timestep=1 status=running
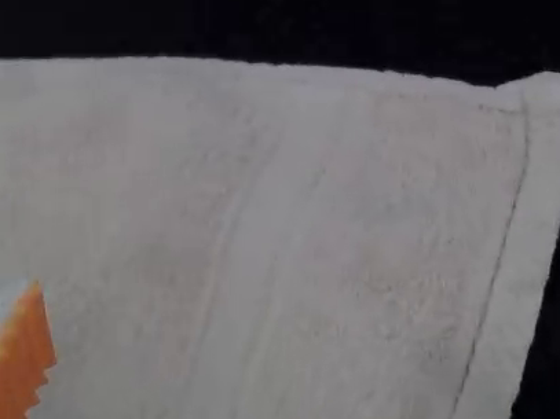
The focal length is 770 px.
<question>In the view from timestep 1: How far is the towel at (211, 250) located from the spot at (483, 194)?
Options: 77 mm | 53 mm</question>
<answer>77 mm</answer>
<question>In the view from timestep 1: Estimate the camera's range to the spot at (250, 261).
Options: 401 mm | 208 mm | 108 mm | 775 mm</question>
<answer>208 mm</answer>
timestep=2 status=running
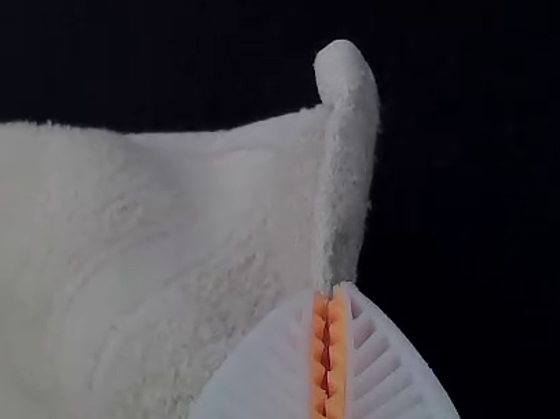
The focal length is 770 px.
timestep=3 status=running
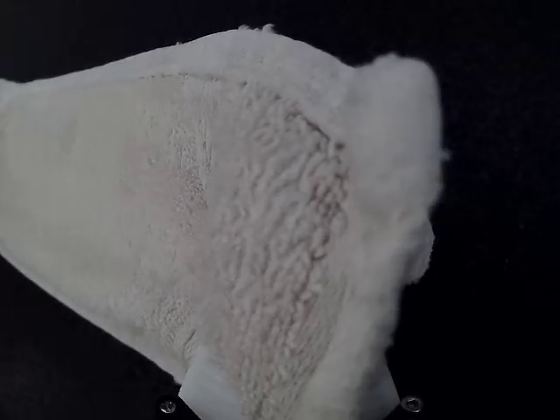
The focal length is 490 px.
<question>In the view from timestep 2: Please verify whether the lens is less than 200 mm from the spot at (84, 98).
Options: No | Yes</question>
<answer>No</answer>
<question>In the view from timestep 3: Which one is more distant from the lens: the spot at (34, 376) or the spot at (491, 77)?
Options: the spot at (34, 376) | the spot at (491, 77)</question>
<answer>the spot at (34, 376)</answer>
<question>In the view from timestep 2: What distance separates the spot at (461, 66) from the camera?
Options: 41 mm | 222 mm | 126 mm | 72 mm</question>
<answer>222 mm</answer>
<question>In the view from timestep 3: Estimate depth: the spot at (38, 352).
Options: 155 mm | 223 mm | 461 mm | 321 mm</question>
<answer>223 mm</answer>
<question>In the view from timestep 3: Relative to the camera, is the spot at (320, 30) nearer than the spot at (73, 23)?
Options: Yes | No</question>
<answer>Yes</answer>
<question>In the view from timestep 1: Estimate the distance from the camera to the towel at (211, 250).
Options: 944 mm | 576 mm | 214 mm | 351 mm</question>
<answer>214 mm</answer>
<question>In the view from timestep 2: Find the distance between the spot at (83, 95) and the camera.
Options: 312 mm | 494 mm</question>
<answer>312 mm</answer>
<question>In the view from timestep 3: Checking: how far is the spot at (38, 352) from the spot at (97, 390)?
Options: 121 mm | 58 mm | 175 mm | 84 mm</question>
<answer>58 mm</answer>
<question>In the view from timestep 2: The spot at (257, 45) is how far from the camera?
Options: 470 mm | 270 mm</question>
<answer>270 mm</answer>
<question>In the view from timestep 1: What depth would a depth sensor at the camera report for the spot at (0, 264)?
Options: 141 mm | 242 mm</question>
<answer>242 mm</answer>
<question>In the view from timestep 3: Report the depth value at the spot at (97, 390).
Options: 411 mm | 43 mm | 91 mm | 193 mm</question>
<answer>193 mm</answer>
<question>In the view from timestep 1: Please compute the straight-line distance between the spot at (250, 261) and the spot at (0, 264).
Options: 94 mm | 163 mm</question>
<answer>94 mm</answer>
